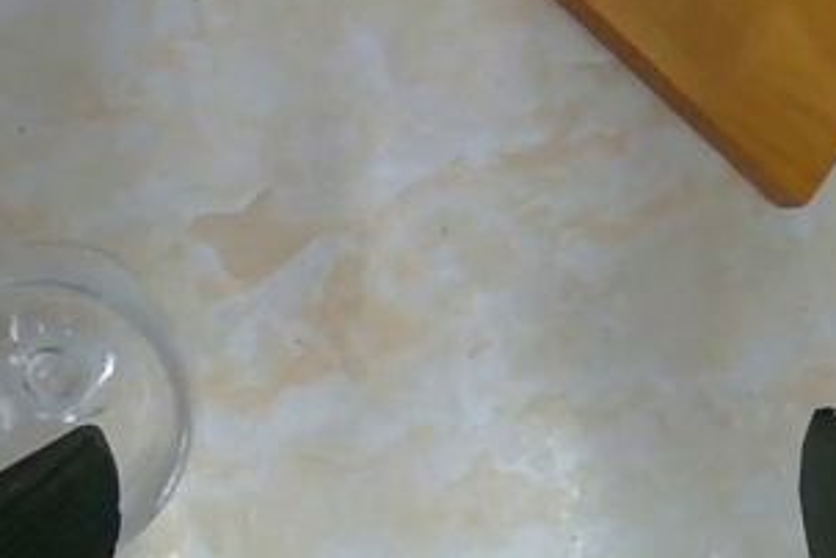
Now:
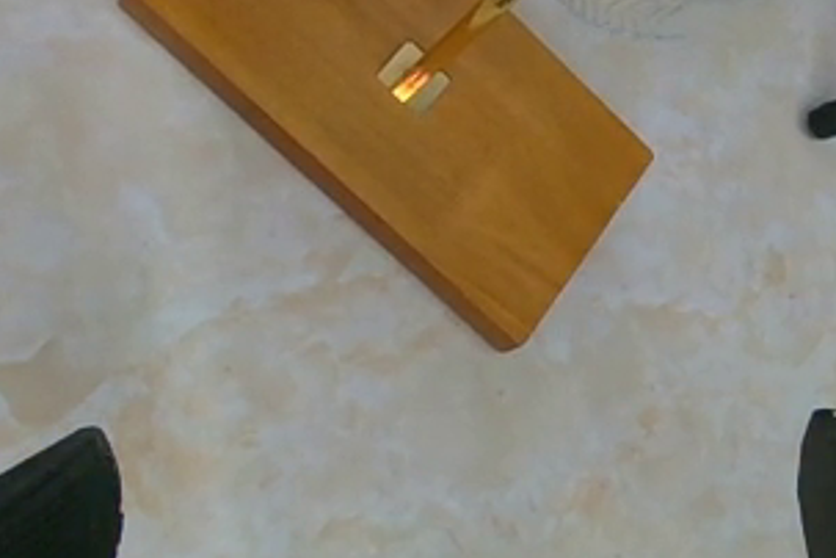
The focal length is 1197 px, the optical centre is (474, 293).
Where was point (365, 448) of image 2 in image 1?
[580, 322]
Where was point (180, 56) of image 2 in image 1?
out of view
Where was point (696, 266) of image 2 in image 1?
out of view
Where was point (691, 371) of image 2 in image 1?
out of view
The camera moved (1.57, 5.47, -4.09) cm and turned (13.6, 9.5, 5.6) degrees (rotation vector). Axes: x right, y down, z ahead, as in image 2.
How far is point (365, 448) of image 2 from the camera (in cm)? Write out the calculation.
Same point in image 1: (580, 322)
Lens distortion: small
Corrected for the turn = (580, 322) rotated by (-13.6, -9.5, -5.6) degrees = (397, 612)
Parallax in y = 612 − 448 = 164 px
Pixels from centre = 612 − 293 = 319 px
Depth = (focal length × move down − pixels from centre × move ahead) ÷ parallax = (1197 × 5.47 − 319 × (-4.09)) ÷ 164 = (6547.59 − (-1304.71)) ÷ 164 = 7852.3 ÷ 164 = 47.9 cm
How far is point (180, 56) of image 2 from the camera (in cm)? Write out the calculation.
Same point in image 1: out of view, so can't triangulate
Depth by eye ≈ 47.1 cm
